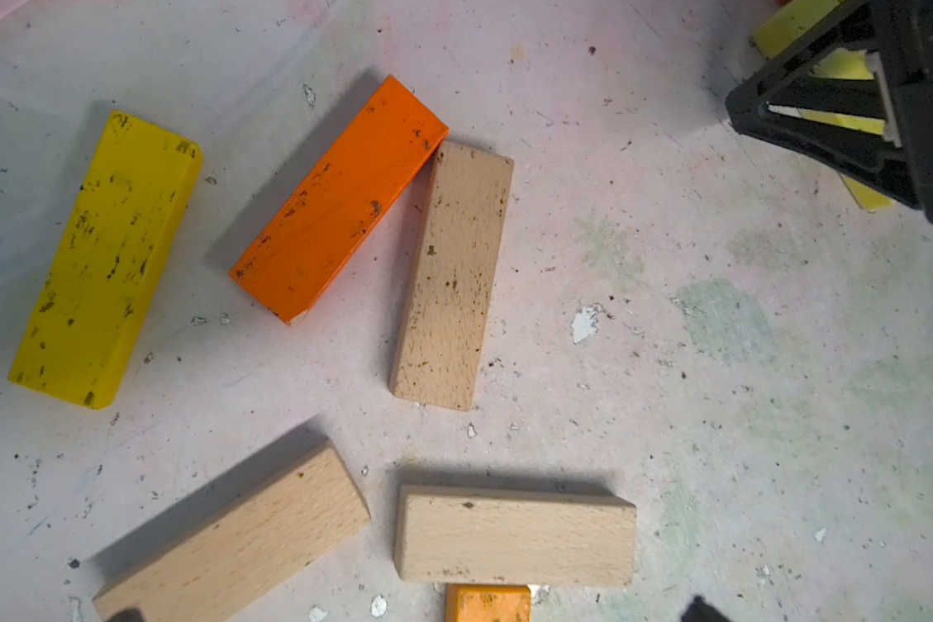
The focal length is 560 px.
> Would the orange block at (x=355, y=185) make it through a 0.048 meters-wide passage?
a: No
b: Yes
b
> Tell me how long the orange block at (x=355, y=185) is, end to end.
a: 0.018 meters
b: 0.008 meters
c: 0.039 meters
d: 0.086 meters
d
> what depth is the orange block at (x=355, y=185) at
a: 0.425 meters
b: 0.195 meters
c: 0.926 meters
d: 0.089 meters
b
